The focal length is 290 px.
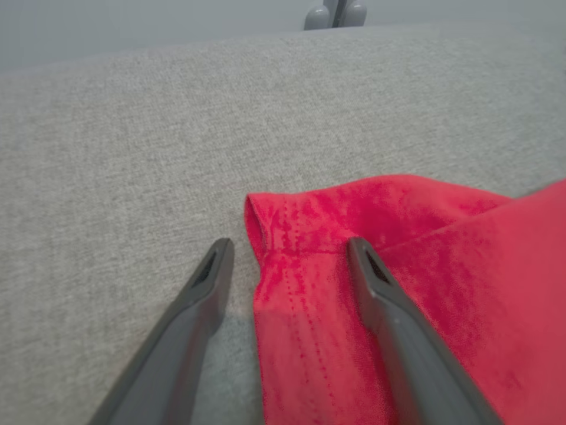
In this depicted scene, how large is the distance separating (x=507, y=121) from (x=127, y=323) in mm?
218

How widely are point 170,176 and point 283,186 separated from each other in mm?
44

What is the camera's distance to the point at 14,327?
0.079 meters

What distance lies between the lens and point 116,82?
13.9 cm

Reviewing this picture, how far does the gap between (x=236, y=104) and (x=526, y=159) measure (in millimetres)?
159

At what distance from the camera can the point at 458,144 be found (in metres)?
0.147

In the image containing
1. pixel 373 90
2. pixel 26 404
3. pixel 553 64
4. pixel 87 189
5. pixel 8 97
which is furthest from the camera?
pixel 553 64

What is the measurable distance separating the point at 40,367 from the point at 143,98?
0.363 feet

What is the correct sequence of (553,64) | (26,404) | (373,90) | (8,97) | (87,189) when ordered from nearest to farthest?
(26,404) < (87,189) < (8,97) < (373,90) < (553,64)

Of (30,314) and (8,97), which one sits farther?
(8,97)

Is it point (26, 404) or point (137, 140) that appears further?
point (137, 140)

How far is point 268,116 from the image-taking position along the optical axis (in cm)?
13.8

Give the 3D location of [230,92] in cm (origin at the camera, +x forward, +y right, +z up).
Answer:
(14.4, -2.5, 5.9)

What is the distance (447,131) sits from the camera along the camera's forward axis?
15.2cm

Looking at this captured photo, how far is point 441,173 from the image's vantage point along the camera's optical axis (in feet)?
0.439

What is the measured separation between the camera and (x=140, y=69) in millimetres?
146

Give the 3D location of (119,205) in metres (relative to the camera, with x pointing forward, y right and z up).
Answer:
(0.103, -0.057, 0.003)

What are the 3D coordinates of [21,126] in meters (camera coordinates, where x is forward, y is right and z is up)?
(0.118, -0.105, 0.035)

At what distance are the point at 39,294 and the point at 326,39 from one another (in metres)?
0.196

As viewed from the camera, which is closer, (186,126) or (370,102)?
(186,126)

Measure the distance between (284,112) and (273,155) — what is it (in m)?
0.029

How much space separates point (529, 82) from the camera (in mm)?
198

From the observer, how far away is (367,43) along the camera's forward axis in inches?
7.55
